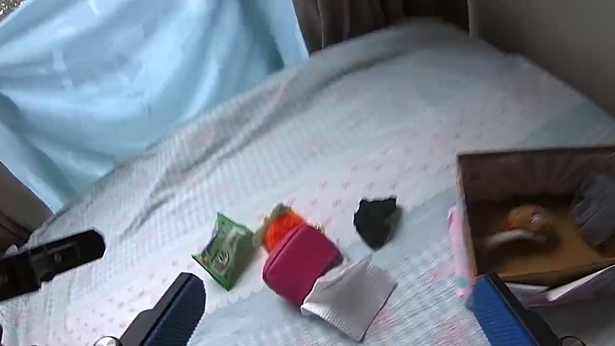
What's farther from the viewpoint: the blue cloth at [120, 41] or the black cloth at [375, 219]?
the blue cloth
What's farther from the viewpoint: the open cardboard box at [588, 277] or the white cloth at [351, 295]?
the white cloth
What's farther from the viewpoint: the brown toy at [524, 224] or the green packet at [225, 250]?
the green packet
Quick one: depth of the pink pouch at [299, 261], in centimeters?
roughly 40.5 cm
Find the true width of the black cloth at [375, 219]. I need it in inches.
roughly 2.4 in
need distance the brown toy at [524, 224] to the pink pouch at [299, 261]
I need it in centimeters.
roughly 29.9 cm
